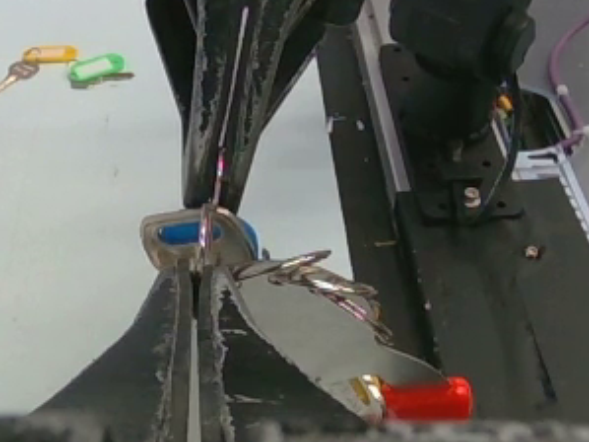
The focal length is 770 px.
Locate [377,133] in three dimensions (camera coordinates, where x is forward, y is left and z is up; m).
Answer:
(0.613, -0.063, 0.069)

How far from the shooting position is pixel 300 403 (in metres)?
0.086

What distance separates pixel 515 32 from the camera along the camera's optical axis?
495 mm

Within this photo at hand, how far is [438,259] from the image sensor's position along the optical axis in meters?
0.519

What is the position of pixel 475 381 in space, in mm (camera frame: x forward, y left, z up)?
(458, -102, -91)

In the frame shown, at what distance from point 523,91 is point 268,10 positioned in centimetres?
52.4

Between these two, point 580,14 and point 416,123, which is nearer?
point 416,123

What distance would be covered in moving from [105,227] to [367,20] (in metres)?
0.320

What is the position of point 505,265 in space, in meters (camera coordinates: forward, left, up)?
(0.517, -0.134, -0.028)

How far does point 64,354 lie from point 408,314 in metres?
0.216

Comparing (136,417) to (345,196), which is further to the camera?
(345,196)

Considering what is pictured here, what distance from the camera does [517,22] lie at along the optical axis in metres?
0.494

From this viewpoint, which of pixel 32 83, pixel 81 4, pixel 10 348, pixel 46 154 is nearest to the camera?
pixel 10 348

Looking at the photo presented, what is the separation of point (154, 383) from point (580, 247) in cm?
48.3

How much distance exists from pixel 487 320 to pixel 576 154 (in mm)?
181

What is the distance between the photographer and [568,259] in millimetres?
522

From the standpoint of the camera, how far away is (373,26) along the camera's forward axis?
69.5 cm

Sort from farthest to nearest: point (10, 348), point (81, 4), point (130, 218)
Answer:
point (81, 4)
point (130, 218)
point (10, 348)

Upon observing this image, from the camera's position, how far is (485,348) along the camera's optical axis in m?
0.474

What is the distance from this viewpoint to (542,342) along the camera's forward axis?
47.8 centimetres

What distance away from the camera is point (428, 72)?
55.4 cm

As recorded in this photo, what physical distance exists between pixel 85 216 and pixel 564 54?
0.434 metres
